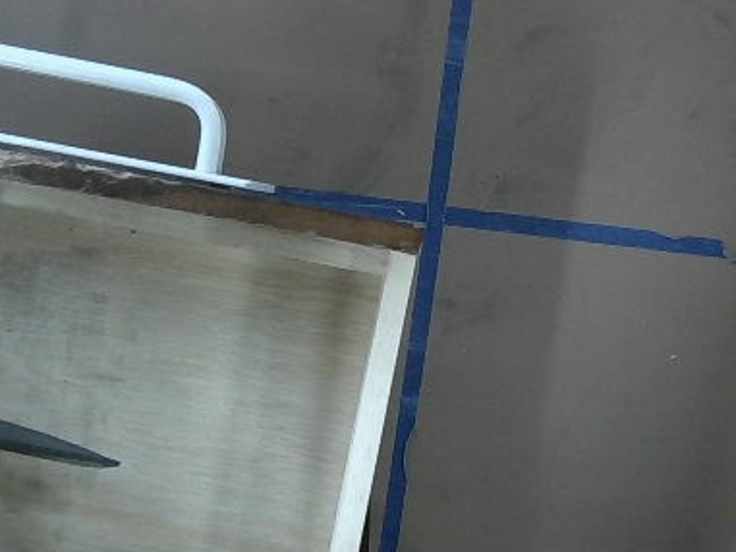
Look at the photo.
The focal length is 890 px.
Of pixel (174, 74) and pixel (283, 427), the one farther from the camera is pixel (174, 74).
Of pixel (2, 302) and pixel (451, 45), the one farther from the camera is pixel (451, 45).
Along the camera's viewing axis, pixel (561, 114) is four hundred fifty-three millimetres out.
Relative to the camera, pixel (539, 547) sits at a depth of five hundred five millimetres.
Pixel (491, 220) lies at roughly four hundred sixty-six millimetres from the camera.
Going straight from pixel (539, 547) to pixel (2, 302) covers three hundred seventeen millimetres.
